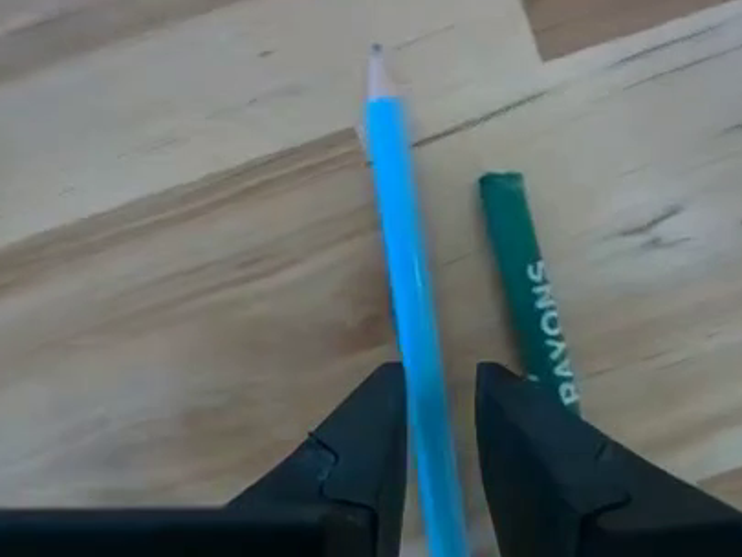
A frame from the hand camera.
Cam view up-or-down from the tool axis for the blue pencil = up
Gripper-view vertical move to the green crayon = up
